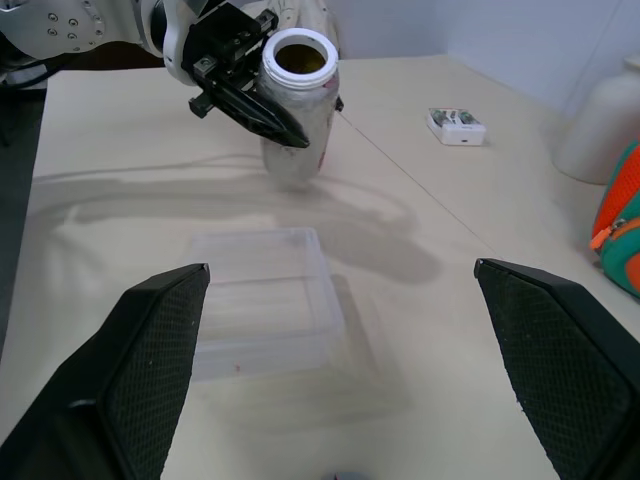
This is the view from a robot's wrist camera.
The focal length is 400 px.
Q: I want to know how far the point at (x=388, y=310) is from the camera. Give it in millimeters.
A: Around 318 millimeters
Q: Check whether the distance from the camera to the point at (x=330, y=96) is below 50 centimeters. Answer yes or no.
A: Yes
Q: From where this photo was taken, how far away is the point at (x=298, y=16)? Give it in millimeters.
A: Around 1255 millimeters
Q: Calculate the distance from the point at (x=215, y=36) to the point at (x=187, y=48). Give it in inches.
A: Around 0.9 inches
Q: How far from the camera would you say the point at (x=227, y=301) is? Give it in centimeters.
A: Around 31.0 centimeters
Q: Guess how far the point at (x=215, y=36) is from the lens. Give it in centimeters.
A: Around 26.8 centimeters
